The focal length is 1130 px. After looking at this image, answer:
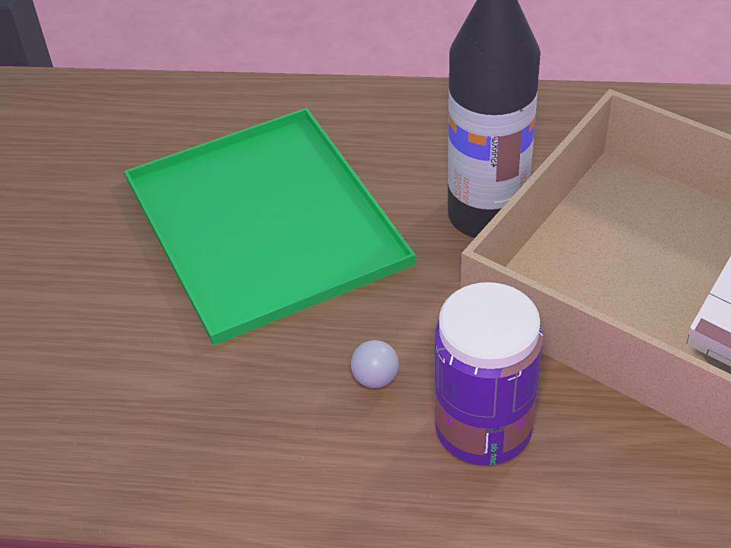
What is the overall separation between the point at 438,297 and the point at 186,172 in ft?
0.991

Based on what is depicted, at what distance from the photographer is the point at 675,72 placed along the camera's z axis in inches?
94.28

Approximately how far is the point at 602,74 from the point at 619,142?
135.4 cm

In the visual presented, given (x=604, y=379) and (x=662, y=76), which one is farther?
(x=662, y=76)

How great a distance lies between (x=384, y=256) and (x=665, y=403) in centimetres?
28.8

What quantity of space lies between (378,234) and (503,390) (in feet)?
0.955

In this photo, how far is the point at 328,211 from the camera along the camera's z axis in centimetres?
108.7

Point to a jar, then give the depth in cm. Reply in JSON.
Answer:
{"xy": [486, 372], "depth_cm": 80.1}

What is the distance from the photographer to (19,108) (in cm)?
122.1

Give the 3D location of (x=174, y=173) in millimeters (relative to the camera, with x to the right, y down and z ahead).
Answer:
(-192, -101, 1135)

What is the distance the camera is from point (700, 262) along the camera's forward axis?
102.1 centimetres

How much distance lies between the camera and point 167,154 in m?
1.159

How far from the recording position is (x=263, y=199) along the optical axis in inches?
43.40

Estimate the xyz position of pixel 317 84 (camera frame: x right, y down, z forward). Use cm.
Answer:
(-5.2, -20.6, 122.6)

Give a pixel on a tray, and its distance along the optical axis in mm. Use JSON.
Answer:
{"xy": [266, 224], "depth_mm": 1079}

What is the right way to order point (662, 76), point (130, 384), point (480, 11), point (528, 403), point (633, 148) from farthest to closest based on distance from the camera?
point (662, 76) > point (633, 148) > point (130, 384) > point (480, 11) > point (528, 403)

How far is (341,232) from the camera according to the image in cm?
106.7

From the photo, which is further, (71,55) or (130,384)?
(71,55)

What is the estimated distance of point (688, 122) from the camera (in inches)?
40.98
